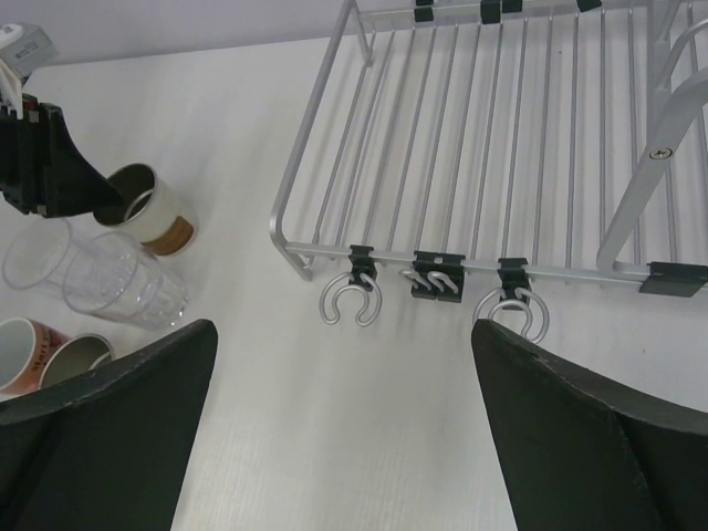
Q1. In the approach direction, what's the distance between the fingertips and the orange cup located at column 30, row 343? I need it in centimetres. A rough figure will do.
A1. 13 cm

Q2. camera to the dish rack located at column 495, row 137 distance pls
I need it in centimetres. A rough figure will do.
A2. 45 cm

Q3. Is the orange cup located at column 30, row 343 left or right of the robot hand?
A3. left

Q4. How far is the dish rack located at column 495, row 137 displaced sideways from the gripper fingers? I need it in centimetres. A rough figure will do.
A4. right 15 cm

